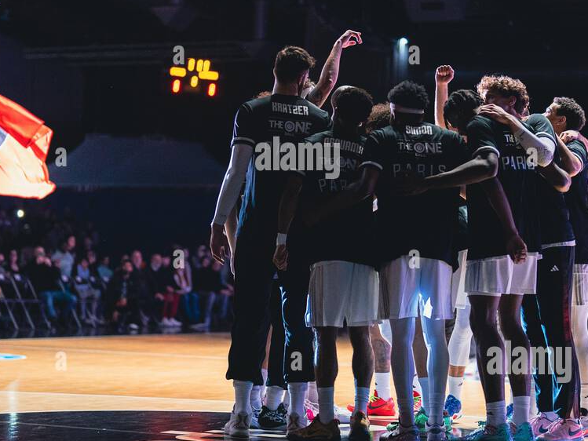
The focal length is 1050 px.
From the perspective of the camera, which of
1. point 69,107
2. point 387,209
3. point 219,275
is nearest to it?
point 387,209

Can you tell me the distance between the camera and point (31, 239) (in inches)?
749

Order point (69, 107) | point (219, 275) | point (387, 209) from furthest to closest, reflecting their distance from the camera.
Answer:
point (69, 107)
point (219, 275)
point (387, 209)

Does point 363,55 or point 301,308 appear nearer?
point 301,308

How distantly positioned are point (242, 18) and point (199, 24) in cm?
206

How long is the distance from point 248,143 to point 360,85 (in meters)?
15.1

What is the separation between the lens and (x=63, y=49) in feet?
75.4

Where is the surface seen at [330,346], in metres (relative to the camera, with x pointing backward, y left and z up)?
(-5.43, -0.19, -0.65)

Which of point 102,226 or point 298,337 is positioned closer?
point 298,337

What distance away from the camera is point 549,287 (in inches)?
228

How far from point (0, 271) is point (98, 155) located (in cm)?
714

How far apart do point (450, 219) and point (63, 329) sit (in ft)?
40.2

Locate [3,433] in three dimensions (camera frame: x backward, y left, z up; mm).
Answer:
(-5629, 1548, -1136)

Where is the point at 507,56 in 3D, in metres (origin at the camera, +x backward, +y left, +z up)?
(-21.94, -4.48, 3.44)

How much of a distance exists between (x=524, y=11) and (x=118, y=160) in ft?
31.1

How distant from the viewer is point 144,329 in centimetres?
1778

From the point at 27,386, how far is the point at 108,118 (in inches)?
680

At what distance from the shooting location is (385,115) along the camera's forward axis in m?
6.25

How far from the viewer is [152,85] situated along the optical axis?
24.9m

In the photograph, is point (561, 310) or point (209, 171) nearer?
point (561, 310)

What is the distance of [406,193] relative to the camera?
5309mm

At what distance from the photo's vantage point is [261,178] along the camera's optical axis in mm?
5665

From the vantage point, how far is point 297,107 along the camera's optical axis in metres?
5.73
